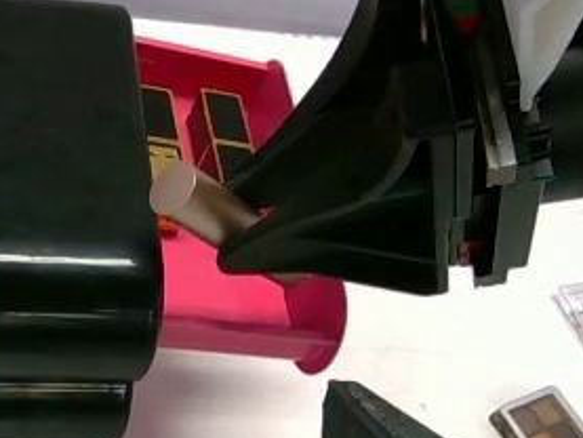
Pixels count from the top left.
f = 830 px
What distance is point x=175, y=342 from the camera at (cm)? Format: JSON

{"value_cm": 31.9}

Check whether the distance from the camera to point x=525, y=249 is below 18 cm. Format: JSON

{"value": false}

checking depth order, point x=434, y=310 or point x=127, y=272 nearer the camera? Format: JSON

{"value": "point x=127, y=272"}

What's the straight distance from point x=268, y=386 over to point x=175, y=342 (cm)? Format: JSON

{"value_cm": 19.2}

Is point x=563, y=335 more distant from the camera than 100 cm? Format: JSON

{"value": false}

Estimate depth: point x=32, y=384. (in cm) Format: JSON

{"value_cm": 31.4}

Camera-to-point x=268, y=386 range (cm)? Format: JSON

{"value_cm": 50.0}

